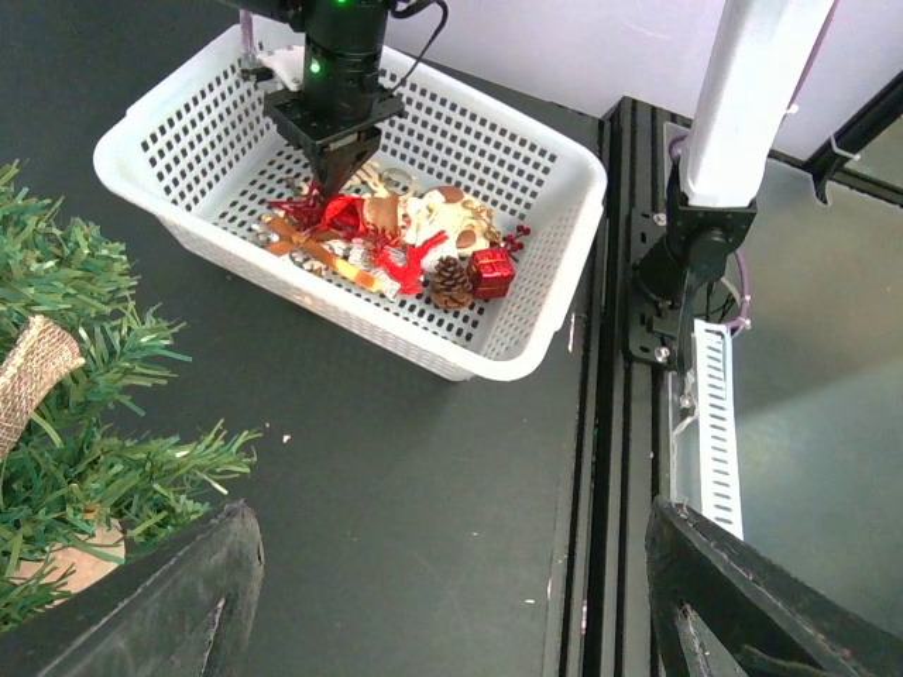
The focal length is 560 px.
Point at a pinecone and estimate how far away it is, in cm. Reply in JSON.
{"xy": [450, 279], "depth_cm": 48.5}
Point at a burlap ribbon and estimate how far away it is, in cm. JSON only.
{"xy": [35, 374], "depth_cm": 15.2}
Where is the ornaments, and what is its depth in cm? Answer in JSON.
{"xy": [381, 240], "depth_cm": 50.4}
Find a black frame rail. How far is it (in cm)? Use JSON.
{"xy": [621, 354], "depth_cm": 53.9}
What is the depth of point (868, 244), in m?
0.726
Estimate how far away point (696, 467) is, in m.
0.501
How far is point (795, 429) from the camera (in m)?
0.551
